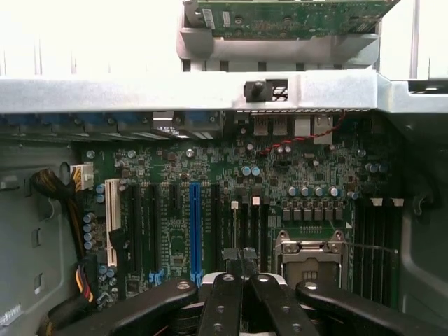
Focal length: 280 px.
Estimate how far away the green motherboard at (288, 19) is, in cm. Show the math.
Real size ≈ 14.7 cm
Opposite edges: (202, 19), (380, 19)
Size in pixels = 380 - 202 = 178 px
Depth = focal length · real size / size in pixels = 280 · 14.7 / 178 = 23.1 cm
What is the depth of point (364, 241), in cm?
28.0
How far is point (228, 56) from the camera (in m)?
0.285
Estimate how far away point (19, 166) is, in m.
0.206
